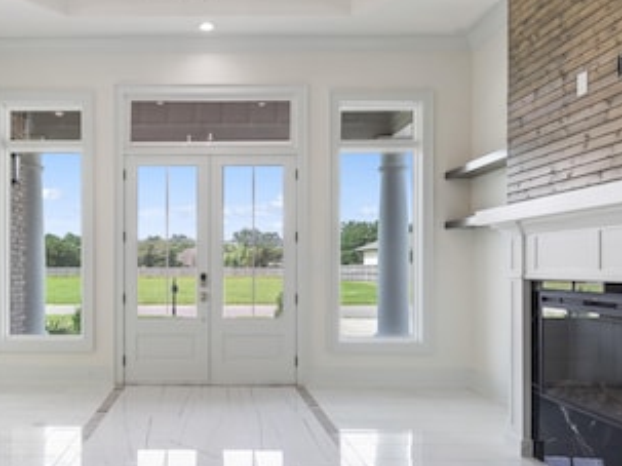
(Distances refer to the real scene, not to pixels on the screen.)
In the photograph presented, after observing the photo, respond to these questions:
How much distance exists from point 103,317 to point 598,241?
4.57 meters

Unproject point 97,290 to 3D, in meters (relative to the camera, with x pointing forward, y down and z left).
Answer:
(6.61, 0.57, 2.13)

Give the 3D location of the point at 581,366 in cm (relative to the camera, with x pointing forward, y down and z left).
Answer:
(411, 75, -148)

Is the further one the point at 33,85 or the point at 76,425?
the point at 33,85

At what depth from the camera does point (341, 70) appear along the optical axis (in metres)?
6.98

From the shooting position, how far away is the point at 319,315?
6897 millimetres

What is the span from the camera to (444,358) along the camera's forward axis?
23.0 ft

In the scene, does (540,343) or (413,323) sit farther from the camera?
(413,323)

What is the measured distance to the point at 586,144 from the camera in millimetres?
3939

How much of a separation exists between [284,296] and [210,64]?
2404 millimetres

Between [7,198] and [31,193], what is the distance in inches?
9.7

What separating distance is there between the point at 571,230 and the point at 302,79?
11.7ft

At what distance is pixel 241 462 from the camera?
163 inches

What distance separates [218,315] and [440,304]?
2174mm

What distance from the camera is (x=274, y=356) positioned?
22.4 ft

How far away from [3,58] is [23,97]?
1.47 feet

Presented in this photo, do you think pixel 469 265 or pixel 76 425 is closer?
pixel 76 425

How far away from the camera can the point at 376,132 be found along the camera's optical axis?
716 centimetres

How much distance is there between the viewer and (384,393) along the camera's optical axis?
6595 mm

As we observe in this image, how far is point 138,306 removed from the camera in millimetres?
6720

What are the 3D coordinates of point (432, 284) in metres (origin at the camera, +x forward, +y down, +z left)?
(7.00, 0.51, -1.15)
